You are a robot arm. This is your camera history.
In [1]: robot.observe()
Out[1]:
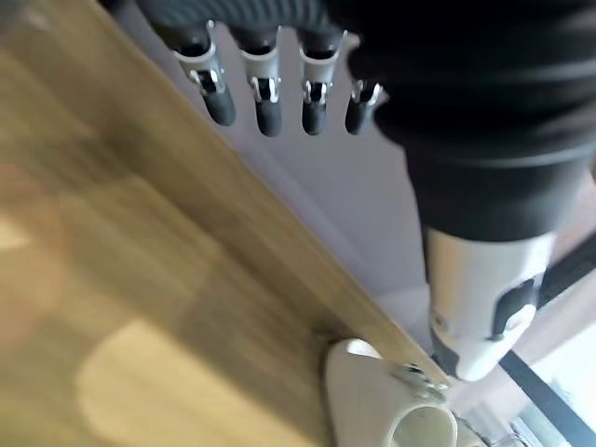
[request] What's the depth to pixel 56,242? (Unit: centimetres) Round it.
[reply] 14
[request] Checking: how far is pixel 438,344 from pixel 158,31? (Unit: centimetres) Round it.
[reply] 15
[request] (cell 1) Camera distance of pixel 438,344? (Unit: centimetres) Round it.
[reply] 12
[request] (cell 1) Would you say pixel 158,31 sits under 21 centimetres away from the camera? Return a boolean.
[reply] true
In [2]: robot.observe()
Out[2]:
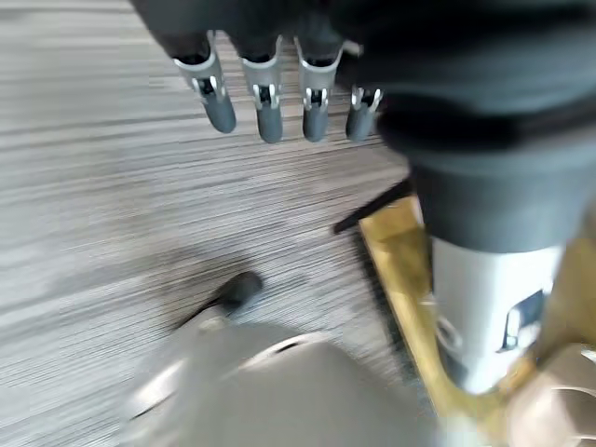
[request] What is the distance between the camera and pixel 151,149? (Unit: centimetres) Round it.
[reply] 60
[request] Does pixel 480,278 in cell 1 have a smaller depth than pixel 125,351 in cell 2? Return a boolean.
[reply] true
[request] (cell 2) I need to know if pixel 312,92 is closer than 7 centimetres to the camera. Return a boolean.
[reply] false
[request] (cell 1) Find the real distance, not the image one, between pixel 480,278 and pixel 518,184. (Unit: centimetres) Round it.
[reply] 3
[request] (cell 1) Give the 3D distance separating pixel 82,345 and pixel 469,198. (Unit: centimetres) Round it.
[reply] 17
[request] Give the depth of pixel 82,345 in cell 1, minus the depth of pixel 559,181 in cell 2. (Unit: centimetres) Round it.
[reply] 6
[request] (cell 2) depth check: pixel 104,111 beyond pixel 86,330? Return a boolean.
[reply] true
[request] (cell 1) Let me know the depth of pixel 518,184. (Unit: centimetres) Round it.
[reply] 6
